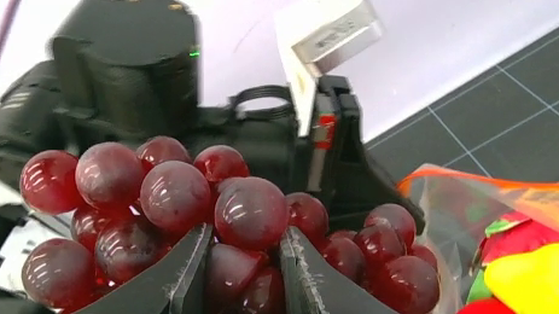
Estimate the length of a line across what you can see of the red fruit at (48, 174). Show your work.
Actual size ≈ 2.1 cm
Opposite edges: (46, 151), (53, 214)
Apparent size = √((53 − 46)² + (214 − 151)²) = 63 px
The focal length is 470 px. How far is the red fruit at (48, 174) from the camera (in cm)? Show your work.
Depth = focal length × actual size ÷ apparent size = 470 × 2.1 ÷ 63 = 15.7 cm
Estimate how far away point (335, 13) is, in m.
0.22
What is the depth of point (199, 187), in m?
0.14
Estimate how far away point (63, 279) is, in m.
0.14
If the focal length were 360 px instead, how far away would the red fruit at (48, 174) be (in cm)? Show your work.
Depth = focal length × actual size ÷ apparent size = 360 × 2.1 ÷ 63 = 12.0 cm
